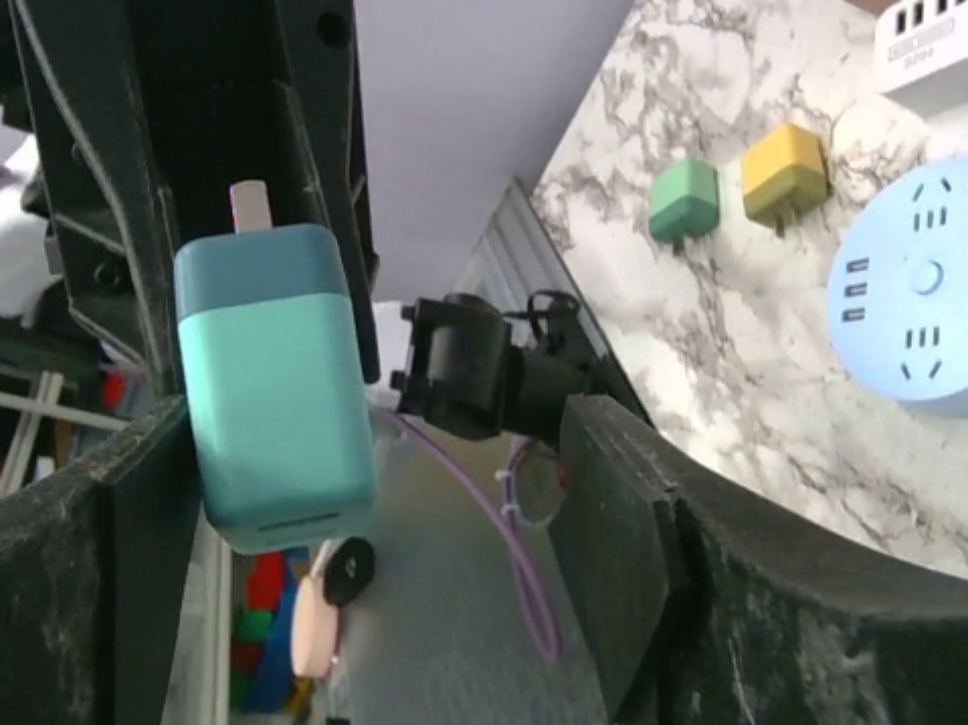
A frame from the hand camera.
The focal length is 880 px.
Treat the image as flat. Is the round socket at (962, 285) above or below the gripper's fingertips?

above

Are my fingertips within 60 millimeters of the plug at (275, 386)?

yes

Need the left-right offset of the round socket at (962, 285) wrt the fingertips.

right: 226 millimeters

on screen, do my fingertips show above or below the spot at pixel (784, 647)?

above

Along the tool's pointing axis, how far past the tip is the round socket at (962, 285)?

approx. 147 millimeters

